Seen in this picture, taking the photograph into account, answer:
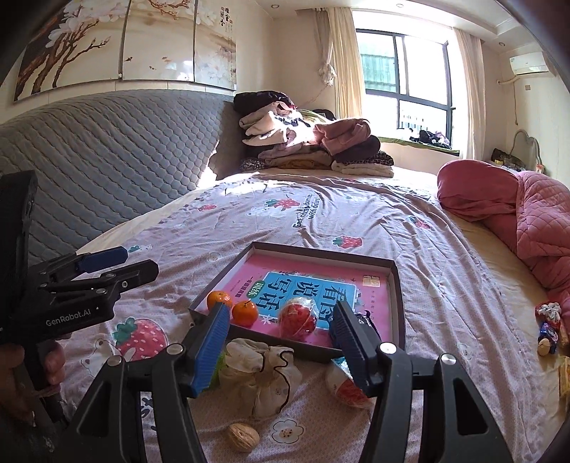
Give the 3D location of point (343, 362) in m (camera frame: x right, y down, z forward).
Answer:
(0.064, 0.118, 0.201)

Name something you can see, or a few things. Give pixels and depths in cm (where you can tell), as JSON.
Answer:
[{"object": "cream drawstring pouch", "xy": [260, 374], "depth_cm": 20.0}, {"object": "walnut", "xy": [242, 437]}, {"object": "pink booklet", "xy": [314, 289], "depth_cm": 37.2}, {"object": "pink quilt", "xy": [527, 214]}]

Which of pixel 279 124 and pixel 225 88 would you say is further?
pixel 225 88

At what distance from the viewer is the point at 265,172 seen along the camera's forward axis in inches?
47.79

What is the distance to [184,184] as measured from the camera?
0.970m

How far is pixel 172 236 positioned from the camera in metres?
0.562

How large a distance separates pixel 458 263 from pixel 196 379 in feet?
1.843

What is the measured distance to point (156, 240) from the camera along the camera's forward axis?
1.768 ft

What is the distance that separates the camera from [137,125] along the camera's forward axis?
660 millimetres

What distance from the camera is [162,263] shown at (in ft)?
1.487

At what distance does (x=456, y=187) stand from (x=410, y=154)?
2.175 metres

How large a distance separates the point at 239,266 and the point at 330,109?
2.695m

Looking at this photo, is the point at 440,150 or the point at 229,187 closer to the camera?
the point at 229,187

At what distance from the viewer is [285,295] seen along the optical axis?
0.361 meters

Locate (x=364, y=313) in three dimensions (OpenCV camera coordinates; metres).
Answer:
(0.126, 0.100, 0.312)

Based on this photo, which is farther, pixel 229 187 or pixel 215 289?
pixel 229 187

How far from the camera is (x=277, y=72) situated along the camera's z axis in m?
2.219

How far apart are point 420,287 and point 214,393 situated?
38.7 cm
